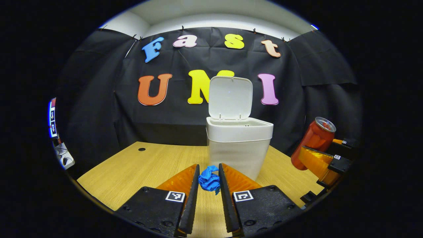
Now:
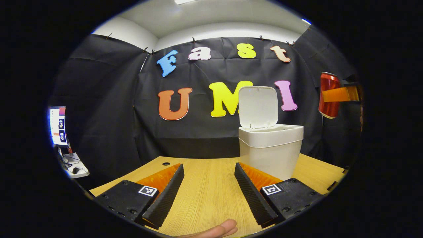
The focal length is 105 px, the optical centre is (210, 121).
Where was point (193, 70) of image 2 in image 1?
[175, 57]
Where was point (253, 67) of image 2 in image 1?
[238, 58]
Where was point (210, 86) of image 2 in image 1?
[190, 73]
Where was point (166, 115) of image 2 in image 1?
[144, 100]
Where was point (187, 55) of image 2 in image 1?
[172, 42]
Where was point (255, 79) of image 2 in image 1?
[238, 69]
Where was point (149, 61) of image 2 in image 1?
[135, 47]
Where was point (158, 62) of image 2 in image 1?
[143, 48]
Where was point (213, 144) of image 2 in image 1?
[187, 131]
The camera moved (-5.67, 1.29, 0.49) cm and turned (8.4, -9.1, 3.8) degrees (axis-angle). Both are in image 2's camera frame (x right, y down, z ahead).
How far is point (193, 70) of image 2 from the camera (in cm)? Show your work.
Match in image 1: (175, 57)
Lens distortion: too large to triangulate
Depth by eye ≈ 78.3 cm
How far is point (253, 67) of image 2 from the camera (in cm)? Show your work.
Match in image 1: (238, 58)
Lens distortion: too large to triangulate
Depth by eye ≈ 75.5 cm
